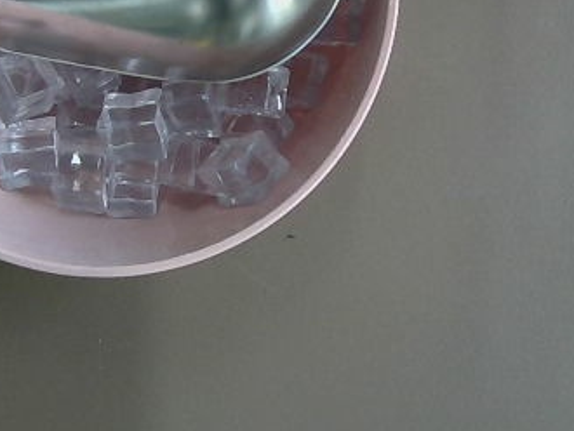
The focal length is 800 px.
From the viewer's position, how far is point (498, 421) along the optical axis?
1.247 feet

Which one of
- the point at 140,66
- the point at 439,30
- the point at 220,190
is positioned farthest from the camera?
the point at 439,30

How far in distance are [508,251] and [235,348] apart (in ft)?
0.435

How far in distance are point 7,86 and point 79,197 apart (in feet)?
0.166

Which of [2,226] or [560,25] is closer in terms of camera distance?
[2,226]

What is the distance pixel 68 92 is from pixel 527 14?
20.9 cm

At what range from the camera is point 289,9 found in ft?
0.838

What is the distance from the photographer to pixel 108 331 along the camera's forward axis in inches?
14.52

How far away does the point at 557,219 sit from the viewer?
0.374 meters

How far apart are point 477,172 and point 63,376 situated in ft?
0.691

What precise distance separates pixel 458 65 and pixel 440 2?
0.097 feet

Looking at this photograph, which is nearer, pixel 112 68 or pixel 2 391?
pixel 112 68

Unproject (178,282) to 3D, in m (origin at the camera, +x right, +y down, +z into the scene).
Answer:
(-0.050, 0.030, 0.368)

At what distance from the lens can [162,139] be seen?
304 millimetres

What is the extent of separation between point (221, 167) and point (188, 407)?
0.132 m

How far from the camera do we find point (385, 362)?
0.376 m

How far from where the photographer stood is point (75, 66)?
0.296 meters

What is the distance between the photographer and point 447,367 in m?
0.377

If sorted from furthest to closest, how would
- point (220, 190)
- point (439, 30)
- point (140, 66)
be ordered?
point (439, 30)
point (220, 190)
point (140, 66)

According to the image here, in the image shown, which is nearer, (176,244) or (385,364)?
(176,244)

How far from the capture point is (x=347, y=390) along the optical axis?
37.6cm

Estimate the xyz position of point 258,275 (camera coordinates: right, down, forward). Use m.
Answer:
(-0.013, 0.027, 0.370)

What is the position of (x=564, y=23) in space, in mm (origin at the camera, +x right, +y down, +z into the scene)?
(127, -88, 367)
